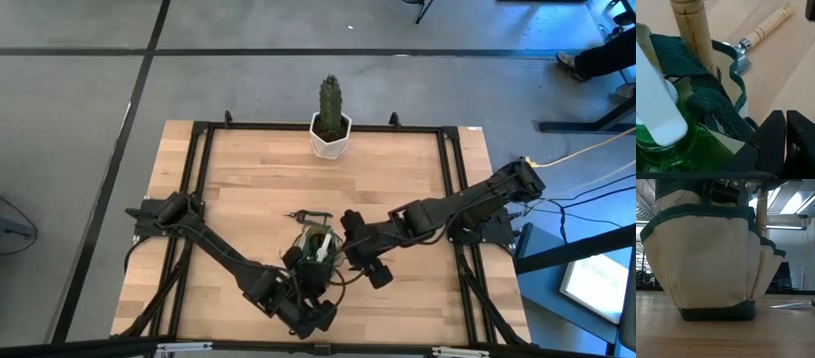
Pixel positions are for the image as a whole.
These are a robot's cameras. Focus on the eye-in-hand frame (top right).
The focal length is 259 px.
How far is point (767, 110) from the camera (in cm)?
28.9
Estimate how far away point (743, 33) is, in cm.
33.8
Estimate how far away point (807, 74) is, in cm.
31.6
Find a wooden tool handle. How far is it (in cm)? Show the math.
Position in the image: (684, 6)
Edge pixels: (675, 18), (704, 9)
Size in pixels = sqrt((704 - 675)**2 + (18 - 9)**2) = 30 px
Real size ~ 1.5 cm
Distance from the camera = focal length * real size / size in pixels = 259 * 1.5 / 30 = 12.9 cm
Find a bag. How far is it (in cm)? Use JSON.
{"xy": [681, 54], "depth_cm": 14.0}
